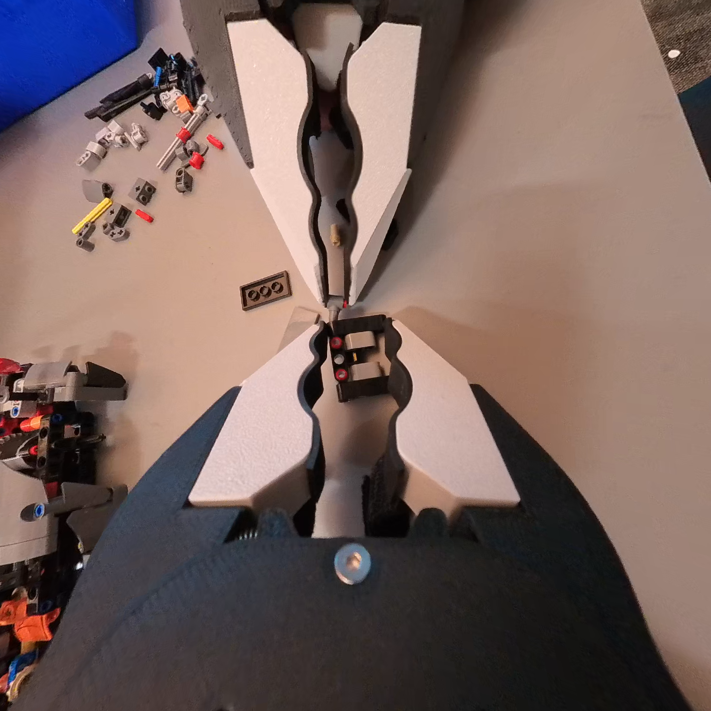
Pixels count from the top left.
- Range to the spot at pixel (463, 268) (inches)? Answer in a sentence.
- The spot at pixel (463, 268) has a depth from the camera of 6.0 in.
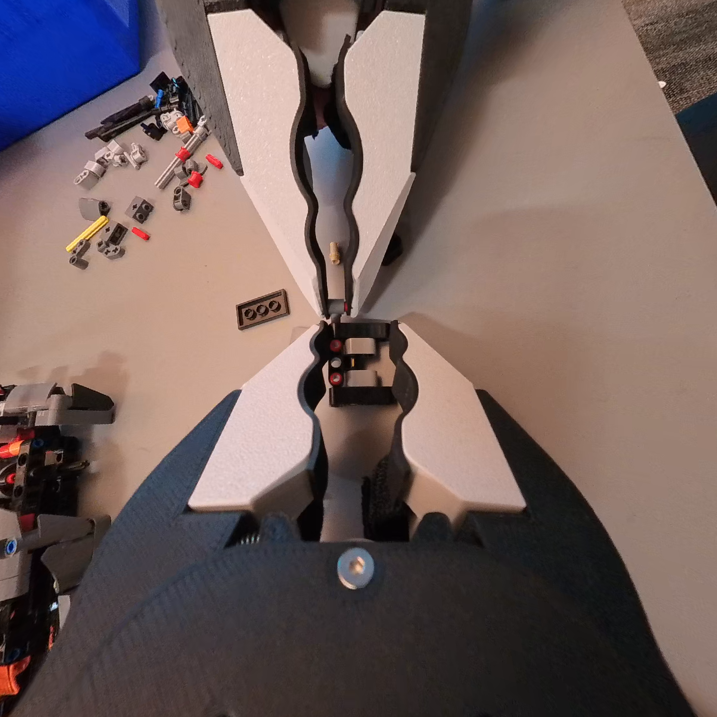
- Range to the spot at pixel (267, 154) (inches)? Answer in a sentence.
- The spot at pixel (267, 154) has a depth from the camera of 4.1 in.
